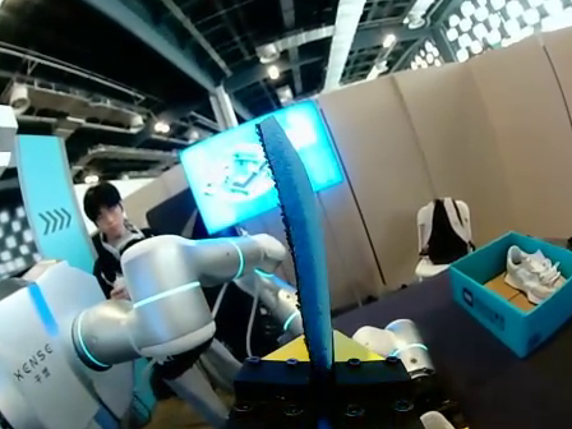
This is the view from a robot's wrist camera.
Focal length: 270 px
farther of pixel (414,295) and pixel (369,153) ... pixel (369,153)
camera depth of pixel (345,243) (m) ... 2.15
pixel (151,157) observed depth (m) ... 5.58
depth of pixel (146,193) (m) ... 2.54
Distance (pixel (178,344), pixel (369,153)) (m) ... 1.96
greater camera distance (pixel (215,59), pixel (178,344)) ... pixel (215,59)
spatial distance pixel (151,157) to pixel (215,59) (m) ... 2.70
